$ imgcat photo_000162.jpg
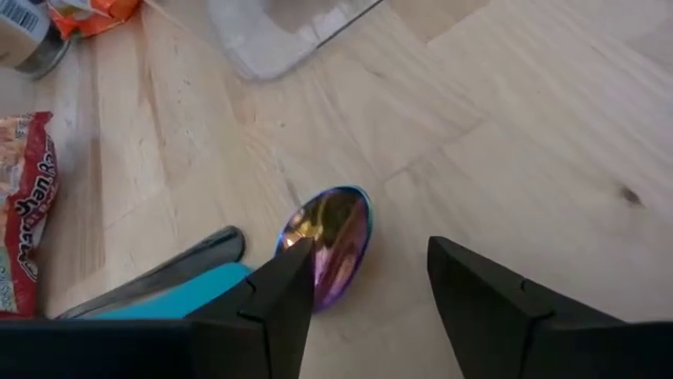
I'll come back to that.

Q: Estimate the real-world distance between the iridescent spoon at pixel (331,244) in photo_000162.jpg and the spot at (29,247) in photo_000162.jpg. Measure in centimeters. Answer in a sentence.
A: Going straight from the iridescent spoon at pixel (331,244) in photo_000162.jpg to the spot at (29,247) in photo_000162.jpg covers 18.3cm.
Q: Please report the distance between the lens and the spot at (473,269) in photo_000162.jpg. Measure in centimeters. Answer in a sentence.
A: The spot at (473,269) in photo_000162.jpg is at a depth of 7.9cm.
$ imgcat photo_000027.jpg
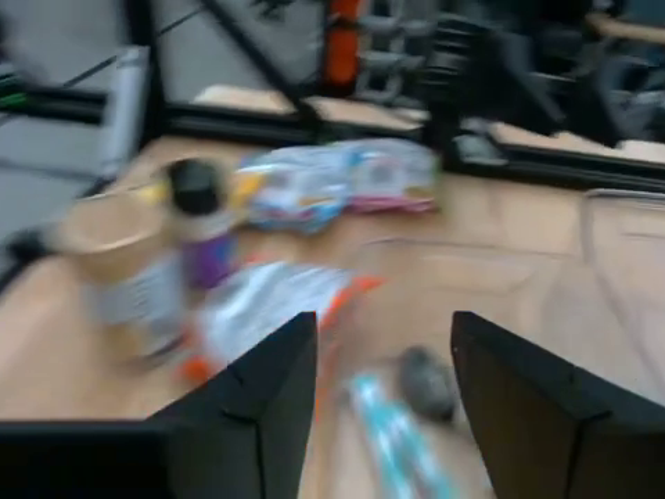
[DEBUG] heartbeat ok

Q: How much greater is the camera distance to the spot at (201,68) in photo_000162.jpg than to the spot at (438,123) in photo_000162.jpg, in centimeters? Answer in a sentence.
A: The difference in camera distance, the spot at (201,68) in photo_000162.jpg minus the spot at (438,123) in photo_000162.jpg, is 7.7cm.
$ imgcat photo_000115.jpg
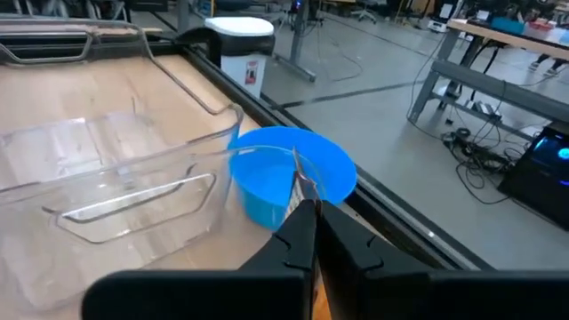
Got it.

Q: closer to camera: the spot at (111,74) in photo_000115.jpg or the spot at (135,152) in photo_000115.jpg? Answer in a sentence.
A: From the camera's viewpoint, the closer of the spot at (111,74) in photo_000115.jpg and the spot at (135,152) in photo_000115.jpg is the spot at (135,152) in photo_000115.jpg.
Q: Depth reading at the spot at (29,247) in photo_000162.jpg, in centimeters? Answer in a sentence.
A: From the lens, the spot at (29,247) in photo_000162.jpg is about 18.5cm away.
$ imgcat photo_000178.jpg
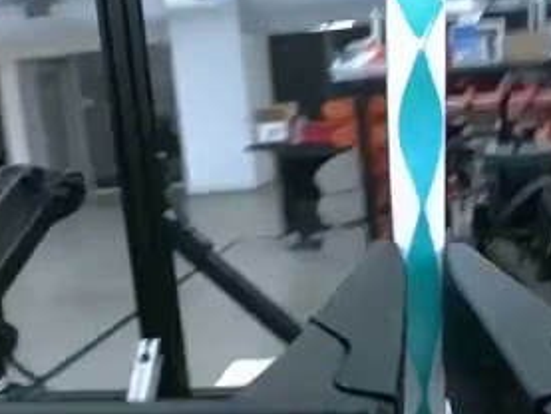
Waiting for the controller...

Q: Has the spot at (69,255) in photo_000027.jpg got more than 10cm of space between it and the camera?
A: yes
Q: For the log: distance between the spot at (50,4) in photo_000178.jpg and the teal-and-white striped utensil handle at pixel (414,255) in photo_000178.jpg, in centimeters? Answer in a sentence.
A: The direct distance between the spot at (50,4) in photo_000178.jpg and the teal-and-white striped utensil handle at pixel (414,255) in photo_000178.jpg works out to 524.8cm.
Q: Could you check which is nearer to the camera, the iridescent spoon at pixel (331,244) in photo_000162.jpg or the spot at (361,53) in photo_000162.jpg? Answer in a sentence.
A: Of the iridescent spoon at pixel (331,244) in photo_000162.jpg and the spot at (361,53) in photo_000162.jpg, the lower depth value goes to the iridescent spoon at pixel (331,244) in photo_000162.jpg.
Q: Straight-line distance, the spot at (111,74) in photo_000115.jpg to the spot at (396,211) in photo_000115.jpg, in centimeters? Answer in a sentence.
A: The Euclidean distance from the spot at (111,74) in photo_000115.jpg to the spot at (396,211) in photo_000115.jpg measures 45.7cm.
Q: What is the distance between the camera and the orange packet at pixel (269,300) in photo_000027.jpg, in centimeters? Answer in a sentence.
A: From the lens, the orange packet at pixel (269,300) in photo_000027.jpg is about 31.5cm away.
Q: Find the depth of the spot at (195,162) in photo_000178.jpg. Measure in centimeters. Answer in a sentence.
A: In camera coordinates, the spot at (195,162) in photo_000178.jpg has a depth of 458.0cm.
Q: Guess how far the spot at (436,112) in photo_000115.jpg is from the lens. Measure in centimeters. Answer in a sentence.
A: The image puts the spot at (436,112) in photo_000115.jpg at a depth of 267.9cm.
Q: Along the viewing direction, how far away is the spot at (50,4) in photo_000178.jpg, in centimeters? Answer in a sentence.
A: From the lens, the spot at (50,4) in photo_000178.jpg is about 485.1cm away.
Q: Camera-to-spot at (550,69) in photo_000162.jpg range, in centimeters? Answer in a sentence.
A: The distance from the camera to the spot at (550,69) in photo_000162.jpg is 11.7cm.
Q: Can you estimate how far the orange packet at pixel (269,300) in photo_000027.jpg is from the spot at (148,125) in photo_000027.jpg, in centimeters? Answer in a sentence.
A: The straight-line distance between the spot at (148,125) in photo_000027.jpg and the orange packet at pixel (269,300) in photo_000027.jpg is 37.0cm.
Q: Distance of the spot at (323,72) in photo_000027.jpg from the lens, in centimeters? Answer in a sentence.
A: Along the camera's viewing axis, the spot at (323,72) in photo_000027.jpg is 255.3cm out.
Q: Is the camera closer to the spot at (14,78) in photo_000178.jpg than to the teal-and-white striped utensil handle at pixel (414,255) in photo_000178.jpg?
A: no
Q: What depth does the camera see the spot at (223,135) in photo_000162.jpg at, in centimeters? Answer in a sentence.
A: The spot at (223,135) in photo_000162.jpg is at a depth of 17.2cm.
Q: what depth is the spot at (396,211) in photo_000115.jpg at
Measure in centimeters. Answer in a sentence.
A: The estimated depth of the spot at (396,211) in photo_000115.jpg from the camera is 27.4cm.
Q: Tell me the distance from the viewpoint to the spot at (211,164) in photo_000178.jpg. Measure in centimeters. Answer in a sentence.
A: Measured from the camera, the spot at (211,164) in photo_000178.jpg is 453.9cm away.
